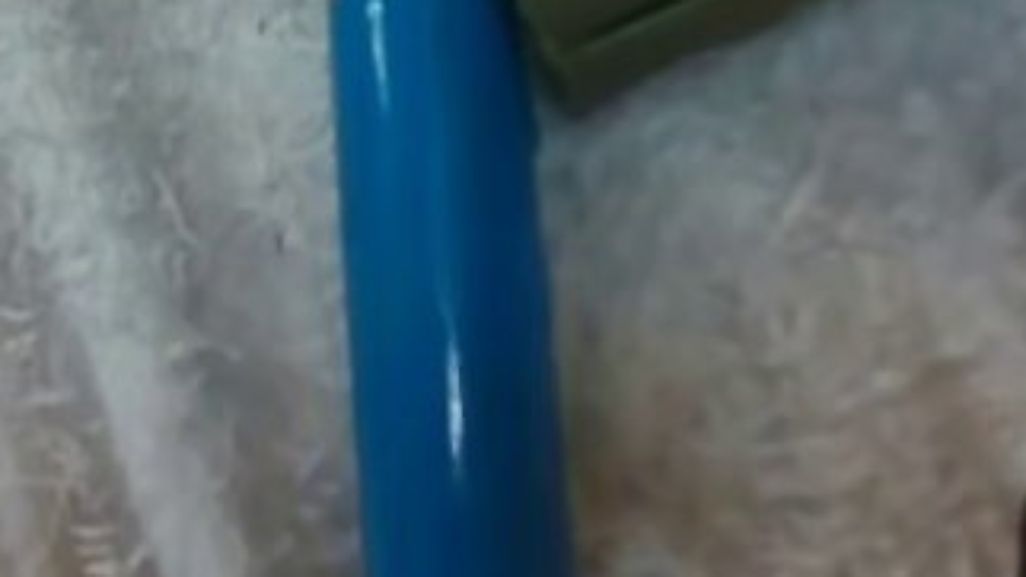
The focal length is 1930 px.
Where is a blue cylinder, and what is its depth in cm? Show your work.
Location: (447, 278)
Edges: (353, 351), (553, 334)
Apparent span = √((553 − 353)² + (351 − 334)²) = 201 px
Physical span ≈ 1.8 cm
Depth = focal length × physical span / apparent span = 1930 × 1.8 / 201 = 17.3 cm
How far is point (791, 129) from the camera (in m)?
0.180
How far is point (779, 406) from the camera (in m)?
0.175
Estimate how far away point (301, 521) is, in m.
0.181
